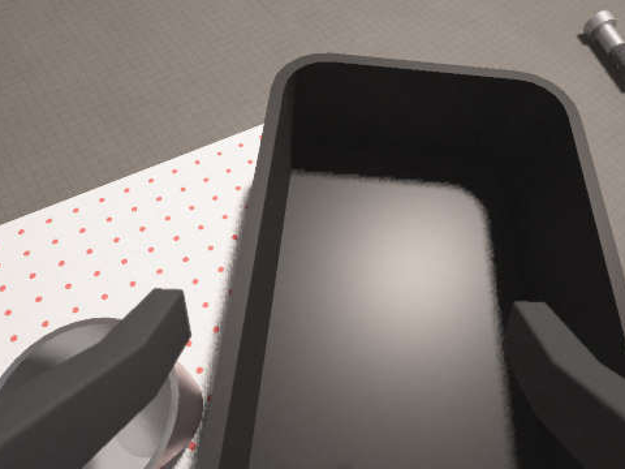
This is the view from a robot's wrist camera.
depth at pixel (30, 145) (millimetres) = 316
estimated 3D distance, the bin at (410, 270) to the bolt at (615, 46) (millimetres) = 315
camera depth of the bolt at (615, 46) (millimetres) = 348
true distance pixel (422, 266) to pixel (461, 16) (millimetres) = 292
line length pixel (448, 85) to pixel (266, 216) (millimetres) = 148
